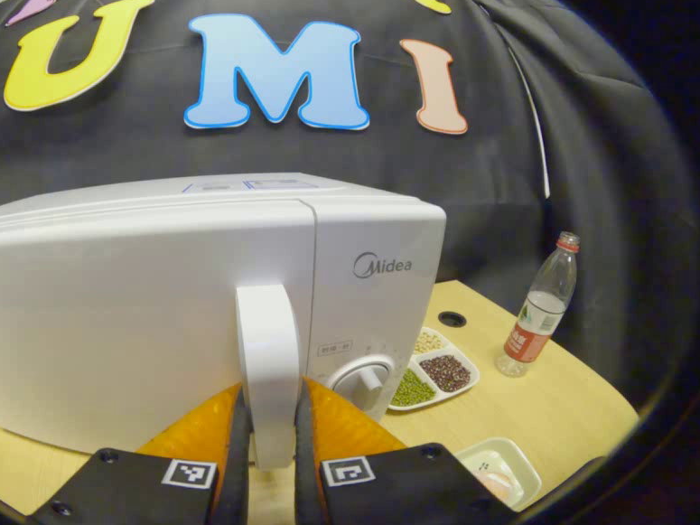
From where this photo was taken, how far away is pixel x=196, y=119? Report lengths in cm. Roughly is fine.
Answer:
38 cm, roughly.
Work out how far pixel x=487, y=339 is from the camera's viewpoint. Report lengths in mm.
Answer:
Around 467 mm.
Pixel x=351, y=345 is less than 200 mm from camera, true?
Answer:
yes
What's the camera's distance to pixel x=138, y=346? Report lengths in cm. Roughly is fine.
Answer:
Roughly 10 cm.
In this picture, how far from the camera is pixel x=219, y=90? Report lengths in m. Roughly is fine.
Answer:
Depth: 0.38 m.
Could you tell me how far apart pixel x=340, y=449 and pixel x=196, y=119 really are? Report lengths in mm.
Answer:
Straight line: 525 mm.
